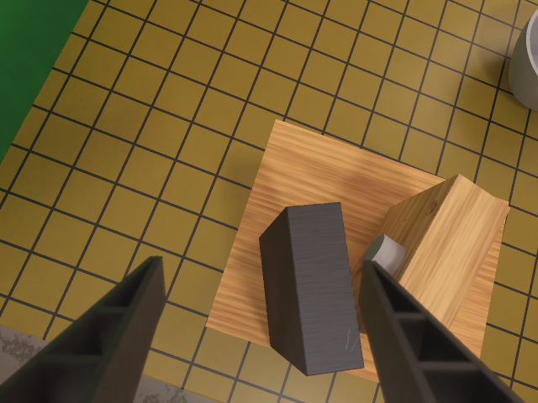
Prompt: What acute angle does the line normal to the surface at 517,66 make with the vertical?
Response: 69°

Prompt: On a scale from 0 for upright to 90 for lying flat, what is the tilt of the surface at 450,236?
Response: 90°

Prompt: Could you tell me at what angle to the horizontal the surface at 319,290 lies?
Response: 0°

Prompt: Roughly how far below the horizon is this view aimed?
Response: 76°

